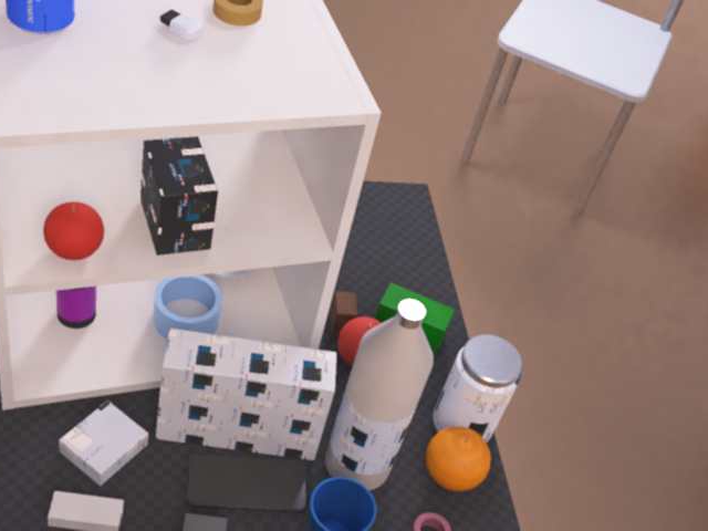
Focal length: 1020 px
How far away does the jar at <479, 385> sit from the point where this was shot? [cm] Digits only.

130

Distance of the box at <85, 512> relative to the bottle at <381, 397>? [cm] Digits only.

38

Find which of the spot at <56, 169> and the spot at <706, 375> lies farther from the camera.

spot at <706, 375>

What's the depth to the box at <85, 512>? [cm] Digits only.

120

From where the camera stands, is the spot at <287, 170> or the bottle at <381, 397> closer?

bottle at <381, 397>

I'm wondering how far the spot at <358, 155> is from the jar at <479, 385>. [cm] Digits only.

35

